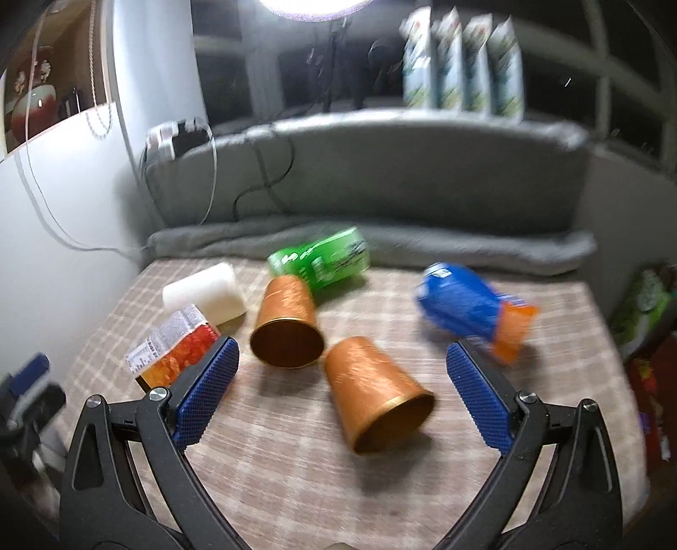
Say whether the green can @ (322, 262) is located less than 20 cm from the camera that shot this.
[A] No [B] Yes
[A] No
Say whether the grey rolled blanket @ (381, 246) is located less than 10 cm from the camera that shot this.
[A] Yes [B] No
[B] No
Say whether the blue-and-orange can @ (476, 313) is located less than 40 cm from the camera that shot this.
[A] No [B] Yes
[B] Yes
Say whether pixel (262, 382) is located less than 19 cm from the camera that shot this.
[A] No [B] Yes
[A] No
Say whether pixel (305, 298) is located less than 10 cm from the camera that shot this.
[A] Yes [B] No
[B] No
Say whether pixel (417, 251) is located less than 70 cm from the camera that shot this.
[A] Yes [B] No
[A] Yes
